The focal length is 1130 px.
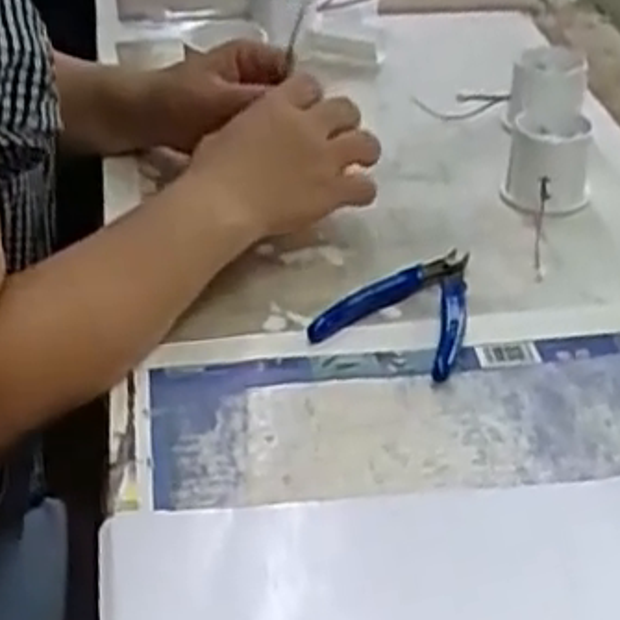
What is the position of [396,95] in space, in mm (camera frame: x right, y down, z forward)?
(67, -165, 877)

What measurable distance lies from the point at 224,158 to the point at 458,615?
30.2 cm

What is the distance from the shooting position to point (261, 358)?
58.6cm

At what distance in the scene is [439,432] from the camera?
542 millimetres

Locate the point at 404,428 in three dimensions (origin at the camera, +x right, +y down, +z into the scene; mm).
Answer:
(46, 58, 543)

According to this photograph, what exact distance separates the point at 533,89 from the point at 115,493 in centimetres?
45.6

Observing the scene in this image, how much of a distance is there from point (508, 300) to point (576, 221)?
9.6 centimetres

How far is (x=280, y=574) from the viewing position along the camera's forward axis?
0.457 m

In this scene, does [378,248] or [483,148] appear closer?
[378,248]

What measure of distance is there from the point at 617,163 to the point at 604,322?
148 millimetres

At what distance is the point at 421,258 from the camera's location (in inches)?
26.14

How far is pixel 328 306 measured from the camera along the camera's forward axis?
0.612 meters

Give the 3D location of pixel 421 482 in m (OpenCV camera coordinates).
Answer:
(0.051, 0.079, 0.512)

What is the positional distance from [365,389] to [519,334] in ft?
0.339

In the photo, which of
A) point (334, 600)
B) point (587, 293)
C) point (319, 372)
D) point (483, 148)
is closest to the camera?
point (334, 600)

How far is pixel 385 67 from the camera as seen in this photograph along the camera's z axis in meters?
0.917

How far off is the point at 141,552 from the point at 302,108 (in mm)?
293

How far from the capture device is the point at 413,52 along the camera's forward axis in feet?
3.052

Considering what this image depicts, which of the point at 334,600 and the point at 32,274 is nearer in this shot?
the point at 334,600

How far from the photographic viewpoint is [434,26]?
987 millimetres

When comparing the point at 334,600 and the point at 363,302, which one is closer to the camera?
the point at 334,600

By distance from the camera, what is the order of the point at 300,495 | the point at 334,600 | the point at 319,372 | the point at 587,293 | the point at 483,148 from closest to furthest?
1. the point at 334,600
2. the point at 300,495
3. the point at 319,372
4. the point at 587,293
5. the point at 483,148

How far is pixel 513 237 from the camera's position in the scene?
695 millimetres
